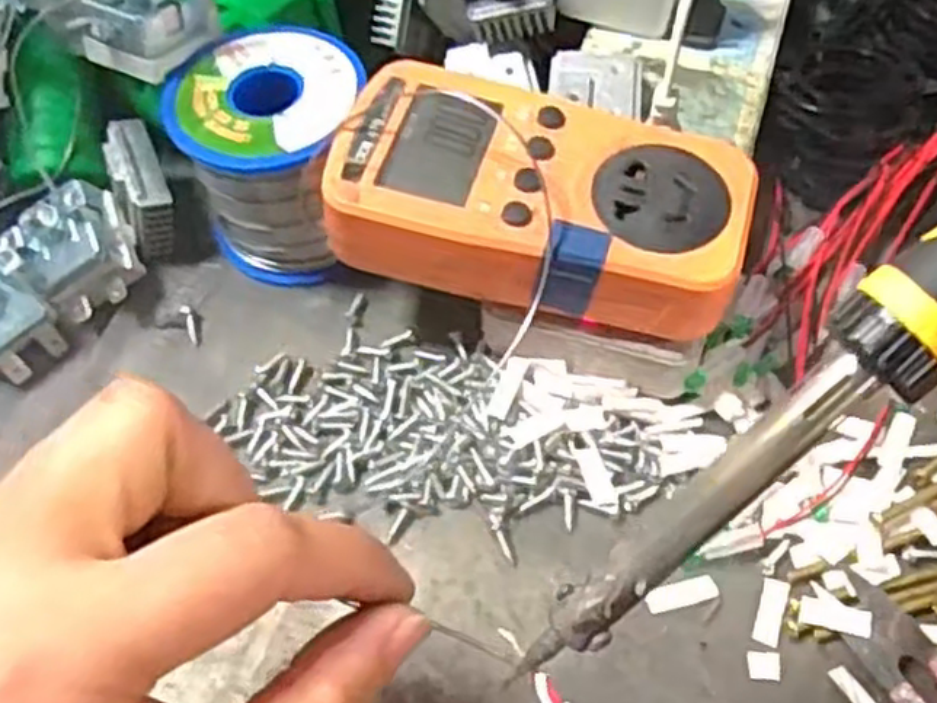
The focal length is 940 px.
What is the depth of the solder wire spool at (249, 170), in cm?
33.8
